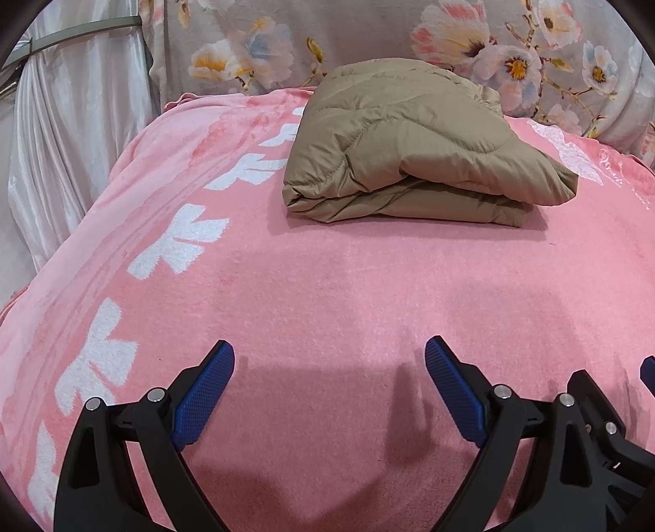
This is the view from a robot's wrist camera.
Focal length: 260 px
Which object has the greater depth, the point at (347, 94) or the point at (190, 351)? the point at (347, 94)
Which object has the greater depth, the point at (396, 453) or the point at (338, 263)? the point at (338, 263)
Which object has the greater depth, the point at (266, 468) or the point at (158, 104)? the point at (158, 104)
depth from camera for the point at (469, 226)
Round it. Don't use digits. twenty centimetres
